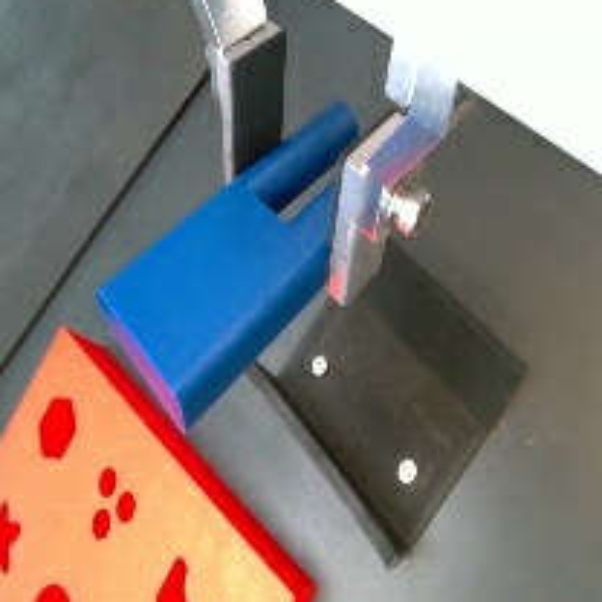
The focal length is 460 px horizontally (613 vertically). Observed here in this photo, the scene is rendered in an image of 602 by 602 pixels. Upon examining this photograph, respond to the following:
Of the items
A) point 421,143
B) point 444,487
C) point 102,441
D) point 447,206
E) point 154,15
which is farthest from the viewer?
point 154,15

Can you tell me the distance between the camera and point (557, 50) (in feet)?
0.212

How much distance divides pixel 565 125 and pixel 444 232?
0.846 ft

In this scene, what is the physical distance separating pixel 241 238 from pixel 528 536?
22.4 cm

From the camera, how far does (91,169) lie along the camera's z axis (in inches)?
15.55

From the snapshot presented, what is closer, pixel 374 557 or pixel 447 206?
pixel 374 557

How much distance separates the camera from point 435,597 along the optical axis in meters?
0.265

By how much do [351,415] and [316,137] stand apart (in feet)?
0.555

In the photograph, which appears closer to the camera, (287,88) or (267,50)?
(267,50)

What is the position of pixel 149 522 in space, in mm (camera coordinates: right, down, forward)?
(-95, 103, 273)

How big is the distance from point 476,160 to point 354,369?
5.50 inches

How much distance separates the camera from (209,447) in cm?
32.8

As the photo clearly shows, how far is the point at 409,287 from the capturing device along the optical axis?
0.286 metres

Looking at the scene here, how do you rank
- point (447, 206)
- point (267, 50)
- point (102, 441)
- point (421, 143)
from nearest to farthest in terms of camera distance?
1. point (421, 143)
2. point (267, 50)
3. point (102, 441)
4. point (447, 206)

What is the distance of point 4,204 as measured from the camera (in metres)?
0.377

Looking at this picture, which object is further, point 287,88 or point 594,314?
point 287,88

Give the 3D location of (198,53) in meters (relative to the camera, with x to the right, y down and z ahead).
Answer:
(-0.093, -0.168, 0.407)

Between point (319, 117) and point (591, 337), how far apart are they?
0.208 meters

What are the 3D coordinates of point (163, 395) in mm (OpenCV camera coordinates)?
(-36, 19, 117)

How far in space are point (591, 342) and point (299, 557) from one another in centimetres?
20.3

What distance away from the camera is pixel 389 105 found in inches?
14.03

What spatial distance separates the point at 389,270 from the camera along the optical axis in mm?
293

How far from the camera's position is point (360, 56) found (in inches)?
14.81
